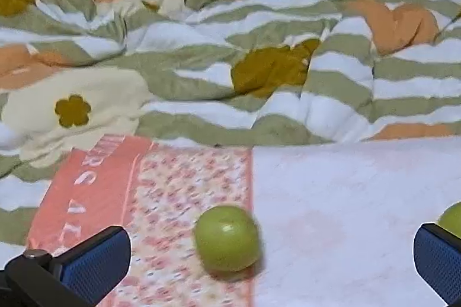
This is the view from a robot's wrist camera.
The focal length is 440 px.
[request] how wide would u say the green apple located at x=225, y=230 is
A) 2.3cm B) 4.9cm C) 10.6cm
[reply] B
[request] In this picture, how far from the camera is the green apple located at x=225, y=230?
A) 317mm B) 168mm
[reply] A
